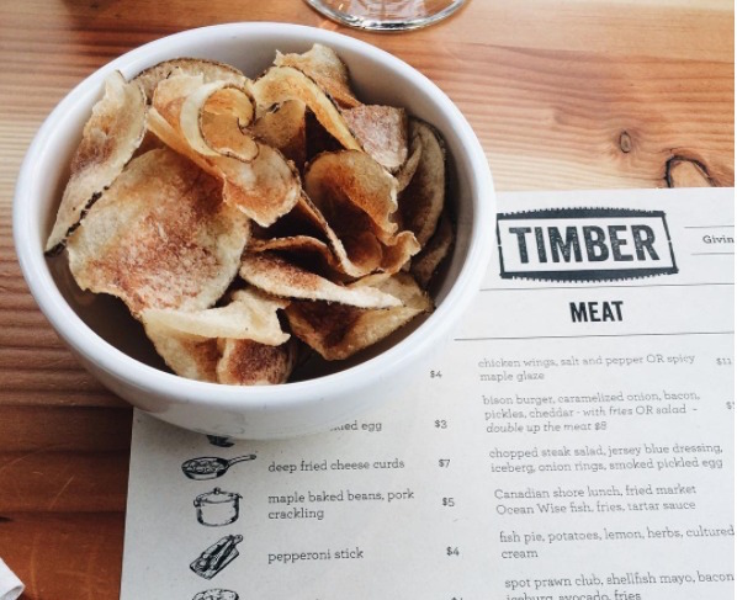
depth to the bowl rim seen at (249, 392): 358 mm
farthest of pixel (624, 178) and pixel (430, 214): pixel (624, 178)
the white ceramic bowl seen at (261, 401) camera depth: 358 mm
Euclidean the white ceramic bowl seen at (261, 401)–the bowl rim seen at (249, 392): 4 mm
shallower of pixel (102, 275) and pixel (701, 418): pixel (102, 275)
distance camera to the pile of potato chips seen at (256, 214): 379 mm
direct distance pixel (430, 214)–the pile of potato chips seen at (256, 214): 65 mm
